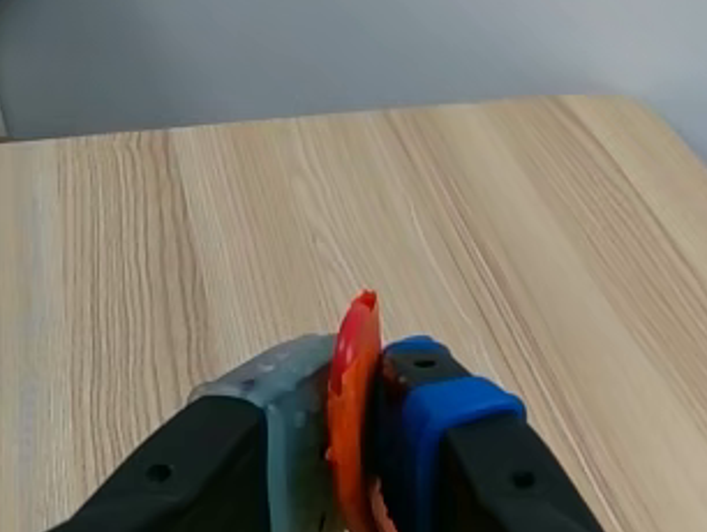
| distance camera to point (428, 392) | 10.6cm. |
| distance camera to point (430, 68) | 81.3cm. |
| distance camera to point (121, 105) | 98.0cm. |
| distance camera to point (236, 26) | 86.9cm. |
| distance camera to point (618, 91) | 76.0cm. |
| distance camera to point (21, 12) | 95.0cm. |
